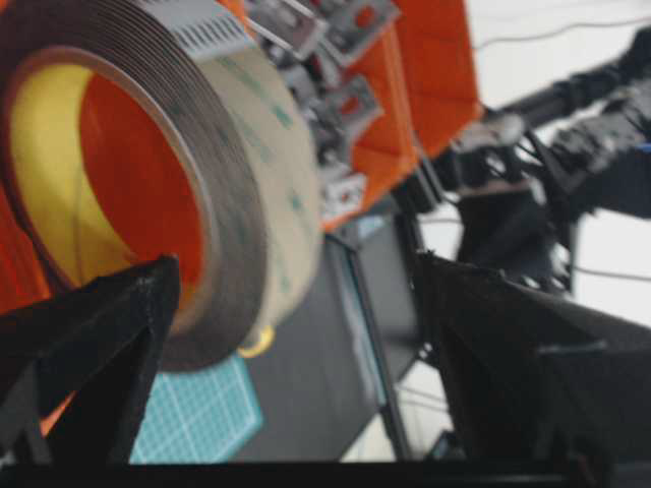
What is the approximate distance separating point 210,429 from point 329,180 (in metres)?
0.385

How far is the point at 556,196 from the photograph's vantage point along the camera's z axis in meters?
0.427

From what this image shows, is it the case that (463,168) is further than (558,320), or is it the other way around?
(463,168)

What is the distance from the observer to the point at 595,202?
432 mm

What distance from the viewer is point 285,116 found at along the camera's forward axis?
16.3 cm

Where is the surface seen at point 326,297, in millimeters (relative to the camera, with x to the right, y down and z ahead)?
(15, 67, 758)

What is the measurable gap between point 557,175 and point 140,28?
345 millimetres

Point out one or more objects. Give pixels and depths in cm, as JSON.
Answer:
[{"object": "foam", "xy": [154, 173], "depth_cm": 23.6}]

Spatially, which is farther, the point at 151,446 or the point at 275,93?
the point at 151,446

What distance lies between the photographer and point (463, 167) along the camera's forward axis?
1.344 feet

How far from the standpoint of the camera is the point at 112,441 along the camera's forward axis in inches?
4.92

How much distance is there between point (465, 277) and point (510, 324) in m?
0.029

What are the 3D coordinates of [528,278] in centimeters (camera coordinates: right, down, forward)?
(12.9, 2.3, 38.8)

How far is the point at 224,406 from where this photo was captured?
615 mm

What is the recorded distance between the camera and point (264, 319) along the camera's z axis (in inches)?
6.93

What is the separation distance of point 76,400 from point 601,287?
1929mm

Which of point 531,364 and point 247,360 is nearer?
point 531,364

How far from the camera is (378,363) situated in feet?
2.723
